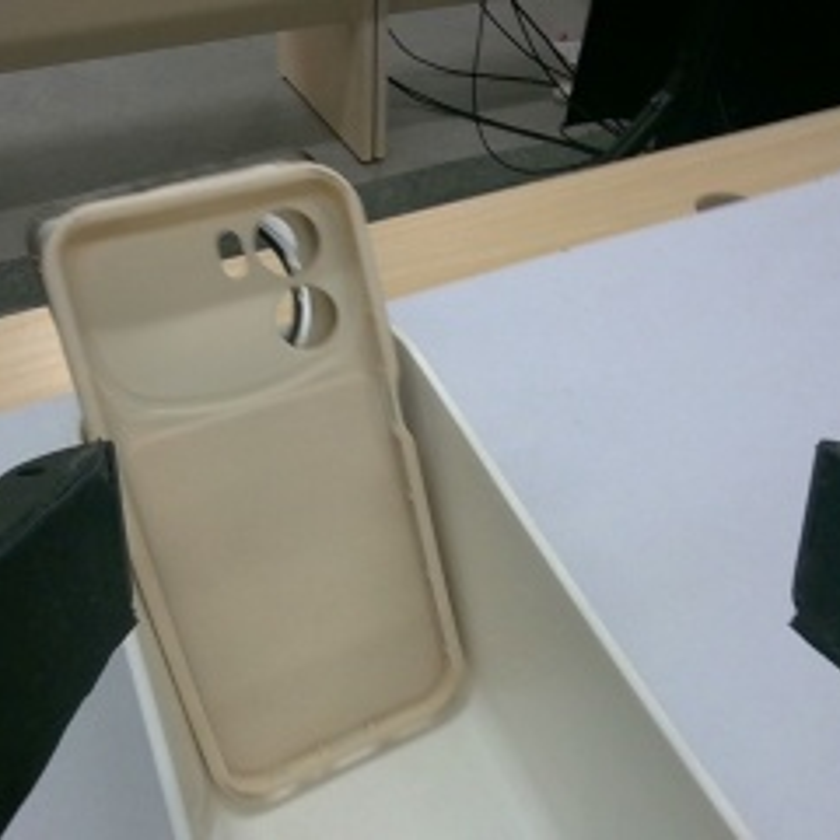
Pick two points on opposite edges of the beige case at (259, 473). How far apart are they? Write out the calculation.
Physical size ≈ 17.3 cm
Endpoints: (187, 183), (333, 767)
Apparent size = √((333 - 187)² + (767 - 183)²) = 602 px
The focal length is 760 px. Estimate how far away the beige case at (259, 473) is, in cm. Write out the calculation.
Distance = focal length × physical size / apparent size = 760 × 17.3 / 602 = 21.8 cm
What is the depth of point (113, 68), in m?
2.221
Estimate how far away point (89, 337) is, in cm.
19.5
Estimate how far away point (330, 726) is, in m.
0.232
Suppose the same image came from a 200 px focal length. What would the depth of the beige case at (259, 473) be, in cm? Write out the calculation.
Distance = focal length × physical size / apparent size = 200 × 17.3 / 602 = 5.7 cm
